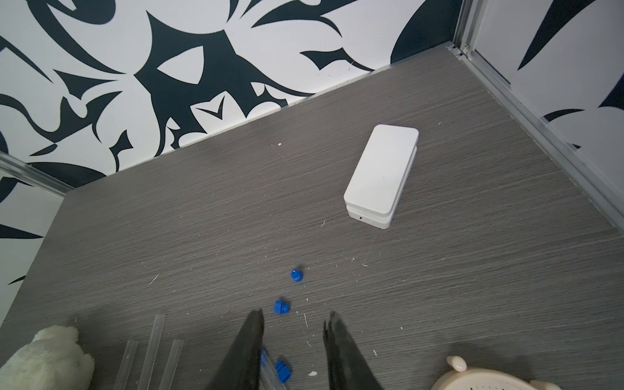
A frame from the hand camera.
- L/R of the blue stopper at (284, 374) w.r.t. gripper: left
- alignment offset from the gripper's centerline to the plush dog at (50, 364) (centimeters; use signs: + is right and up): -35, -25
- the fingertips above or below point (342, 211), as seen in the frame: below
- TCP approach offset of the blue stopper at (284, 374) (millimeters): 91
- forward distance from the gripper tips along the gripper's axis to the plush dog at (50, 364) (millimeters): 110
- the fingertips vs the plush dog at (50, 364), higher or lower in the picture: higher
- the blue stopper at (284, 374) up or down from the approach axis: down
